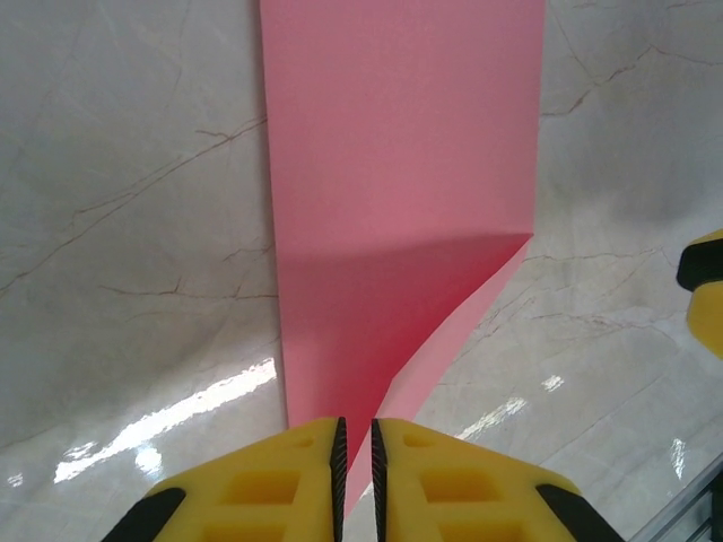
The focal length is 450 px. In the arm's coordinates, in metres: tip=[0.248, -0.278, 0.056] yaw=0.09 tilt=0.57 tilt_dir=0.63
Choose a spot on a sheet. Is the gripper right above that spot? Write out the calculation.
Sheet: pixel (395, 169)
Spot straight below the gripper: (291, 374)
Gap right in the picture ~ 0.033 m
Gap up in the picture ~ 0.057 m
Picture right, in the arm's axes = (cos(yaw), sin(yaw)) = (cos(0.09), sin(0.09)) = (0.996, 0.090)
Picture up, in the arm's axes = (-sin(yaw), cos(yaw)) = (-0.090, 0.996)
Move = gap right * picture right + gap up * picture up = 0.033 * (0.996, 0.090) + 0.057 * (-0.090, 0.996) = (0.028, 0.060) m
Goal = tip + move = (0.248, -0.278) + (0.028, 0.060) = (0.276, -0.218) m
Distance to move = sqrt(0.028**2 + 0.060**2) = 0.066 m
Lined up (within 0.02 m)? 0.066 >= 0.02, so no
